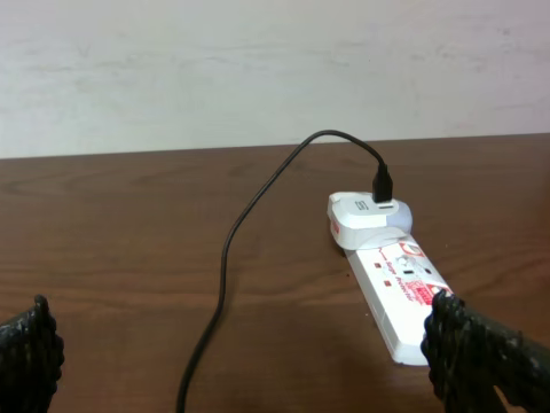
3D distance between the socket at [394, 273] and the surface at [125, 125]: 456 millimeters
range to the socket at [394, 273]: 319 millimeters
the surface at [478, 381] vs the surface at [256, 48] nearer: the surface at [478, 381]
